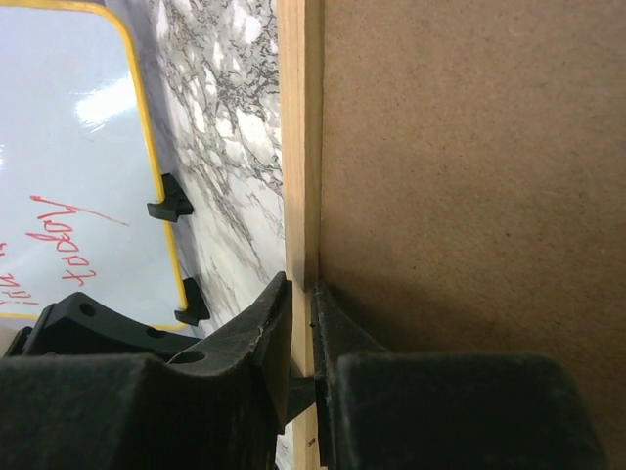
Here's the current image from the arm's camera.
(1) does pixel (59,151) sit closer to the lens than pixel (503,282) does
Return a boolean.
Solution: false
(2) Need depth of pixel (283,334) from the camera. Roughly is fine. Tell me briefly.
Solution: The depth of pixel (283,334) is 5 in.
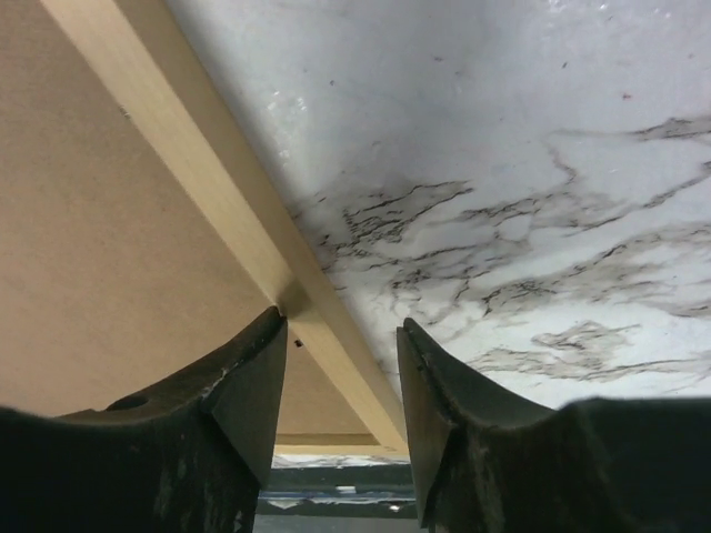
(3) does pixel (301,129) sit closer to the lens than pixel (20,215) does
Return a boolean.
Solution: true
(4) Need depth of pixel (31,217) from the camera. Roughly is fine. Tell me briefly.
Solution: The depth of pixel (31,217) is 6 in.
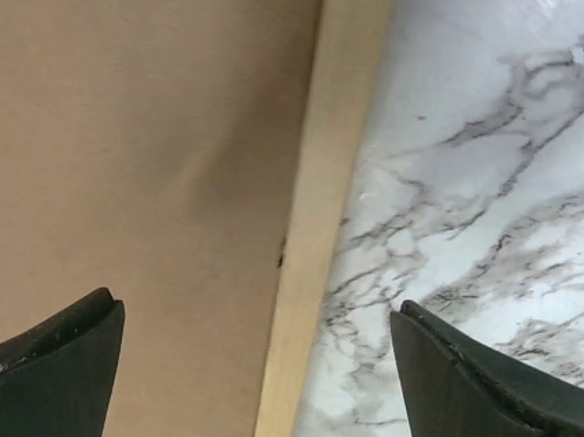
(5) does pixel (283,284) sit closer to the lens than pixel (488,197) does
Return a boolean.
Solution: false
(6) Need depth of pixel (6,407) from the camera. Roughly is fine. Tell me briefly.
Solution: The depth of pixel (6,407) is 4 in.
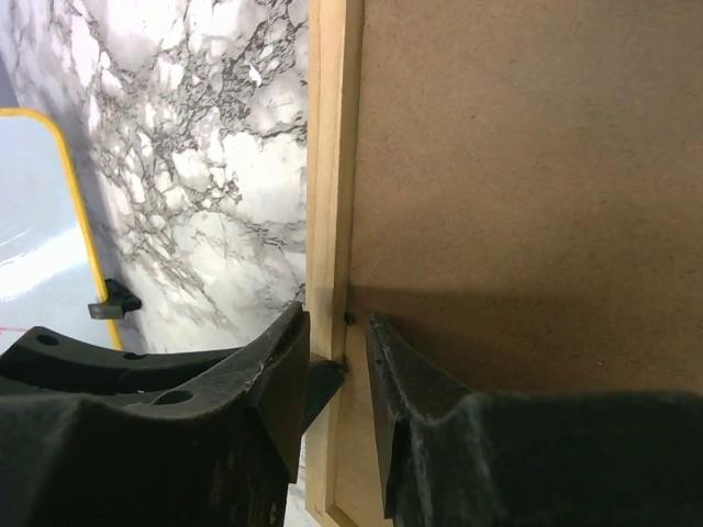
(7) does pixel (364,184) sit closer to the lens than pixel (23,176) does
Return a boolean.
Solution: true
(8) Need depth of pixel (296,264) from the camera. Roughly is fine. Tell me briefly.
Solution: The depth of pixel (296,264) is 8 in.
